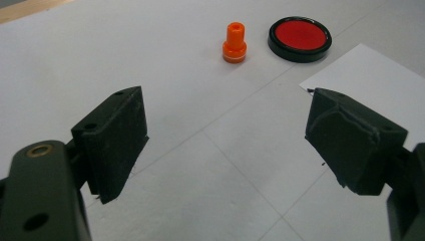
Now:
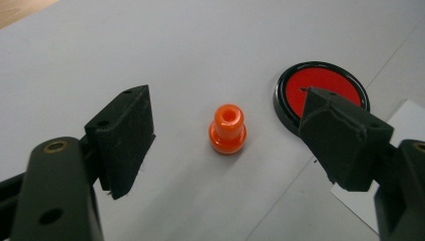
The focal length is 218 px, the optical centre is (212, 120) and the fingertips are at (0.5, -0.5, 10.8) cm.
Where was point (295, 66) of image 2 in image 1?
[282, 19]
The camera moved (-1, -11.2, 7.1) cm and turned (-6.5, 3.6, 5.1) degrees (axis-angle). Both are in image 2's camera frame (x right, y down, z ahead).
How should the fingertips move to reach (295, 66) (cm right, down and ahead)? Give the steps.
Same point in image 1: (282, 19)
Lens distortion: small
Corrected for the turn = (282, 19) rotated by (6.5, -3.6, -5.1) degrees = (260, -16)
Disparity in y = -16 - 66 = -82 px
Pixels from centre = -16 - 120 = -136 px
Depth = (focal length * move down - pixels from centre * move ahead) / disparity = (218 * (-11.2) - (-136) * 7.1) / (-82) = (-2441.6 - (-965.6)) / (-82) = -1476 / (-82) = 18.0 cm
Right of the camera = (x - centre x) * depth / focal length = (295 - 212) * 18.0 / 218 = 6.9 cm
Down from the camera = (y - centre y) * depth / focal length = (66 - 120) * 18.0 / 218 = -4.5 cm
From the fingertips = (right, down, depth) - fingertips = (6.9, -4.5, 18.0) - (0.5, -0.5, 10.8) = (6.4, -4.0, 7.2) cm
Between the fingers? no
